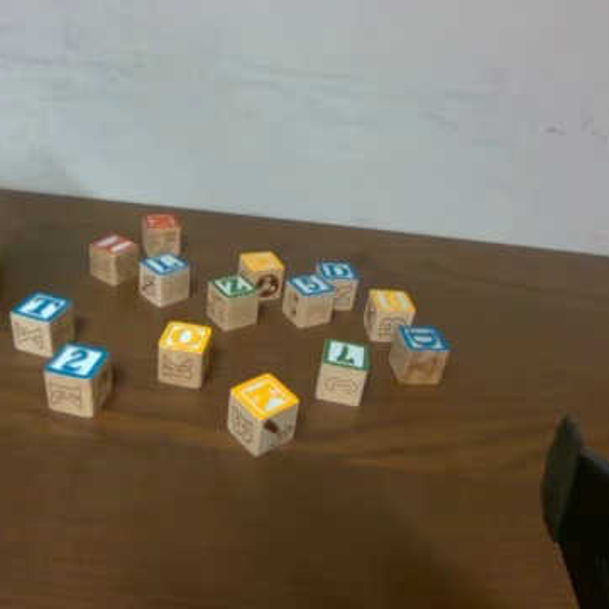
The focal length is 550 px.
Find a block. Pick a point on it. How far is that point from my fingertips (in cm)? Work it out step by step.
Where the fingertips would meet: at (262, 504), depth: about 9.5 cm
Block: at (263, 405), depth: about 30.9 cm
Forward = object depth - fingertip depth = 30.9 - 9.5 = 21.4 cm
Right of the fingertips: about 0.0 cm
Down from the fingertips: about 2.3 cm
Distance = sqrt(forward^2 + right^2 + down^2) = sqrt(21.4^2 + 0.0^2 + 2.3^2) = 21.5 cm
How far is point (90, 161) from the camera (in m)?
0.595
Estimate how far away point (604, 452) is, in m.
0.347
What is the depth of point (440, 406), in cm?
37.1
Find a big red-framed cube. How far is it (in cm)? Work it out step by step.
Location: (112, 252)
Edge pixels: (114, 234), (114, 285)
Size in pixels = 285 - 234 = 51 px
Actual size: about 4.4 cm
Distance = focal length * actual size / size in pixels = 550 * 4.4 / 51 = 47.5 cm
